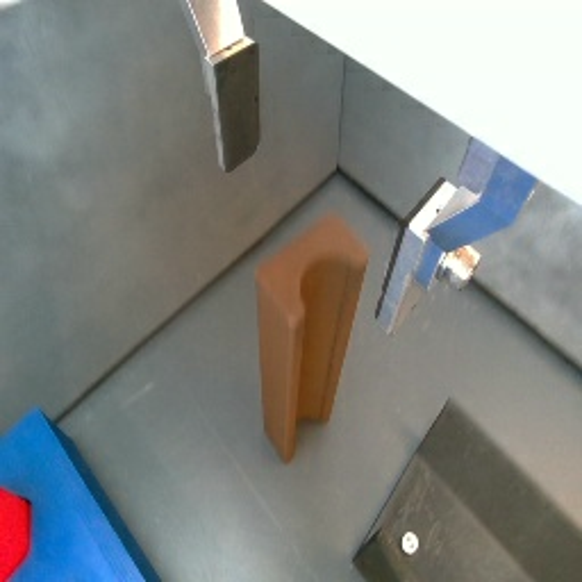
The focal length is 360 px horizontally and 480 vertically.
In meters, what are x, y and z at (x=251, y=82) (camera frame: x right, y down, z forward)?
(-0.012, -0.057, 0.128)

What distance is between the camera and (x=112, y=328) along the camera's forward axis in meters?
0.294

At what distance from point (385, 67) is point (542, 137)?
0.111ft

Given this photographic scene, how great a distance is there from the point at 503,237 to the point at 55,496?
1.263ft

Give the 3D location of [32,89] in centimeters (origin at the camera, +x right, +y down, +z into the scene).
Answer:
(-18.4, -11.2, 25.8)

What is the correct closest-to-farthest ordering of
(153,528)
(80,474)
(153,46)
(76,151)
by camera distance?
1. (80,474)
2. (153,528)
3. (76,151)
4. (153,46)

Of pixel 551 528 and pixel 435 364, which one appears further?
pixel 435 364

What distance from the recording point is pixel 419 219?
4.08 inches

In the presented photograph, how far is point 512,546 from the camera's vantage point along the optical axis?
0.781ft

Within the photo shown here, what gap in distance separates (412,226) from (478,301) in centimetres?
28.4

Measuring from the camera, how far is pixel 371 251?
0.368m

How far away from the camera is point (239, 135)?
0.138m

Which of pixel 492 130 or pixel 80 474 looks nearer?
pixel 492 130

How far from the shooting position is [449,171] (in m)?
0.355

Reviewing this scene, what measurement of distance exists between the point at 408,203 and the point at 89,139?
30.0cm

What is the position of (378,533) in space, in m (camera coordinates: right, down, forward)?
(0.049, 0.094, 0.185)

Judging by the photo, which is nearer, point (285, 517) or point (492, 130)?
point (492, 130)

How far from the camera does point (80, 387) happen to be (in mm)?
284

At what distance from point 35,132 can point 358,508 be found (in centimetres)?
31.4

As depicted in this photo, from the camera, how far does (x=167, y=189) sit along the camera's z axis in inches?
12.27

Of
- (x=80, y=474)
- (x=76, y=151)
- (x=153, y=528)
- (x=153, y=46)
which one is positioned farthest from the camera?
(x=153, y=46)

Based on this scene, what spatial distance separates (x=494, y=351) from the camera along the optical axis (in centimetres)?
31.8

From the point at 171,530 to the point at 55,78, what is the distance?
0.264 metres
